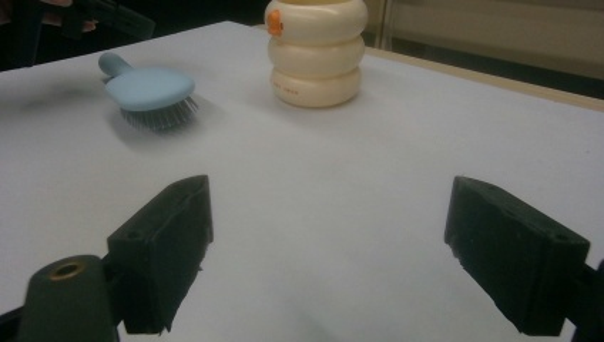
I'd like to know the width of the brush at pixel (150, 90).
2.5 inches.
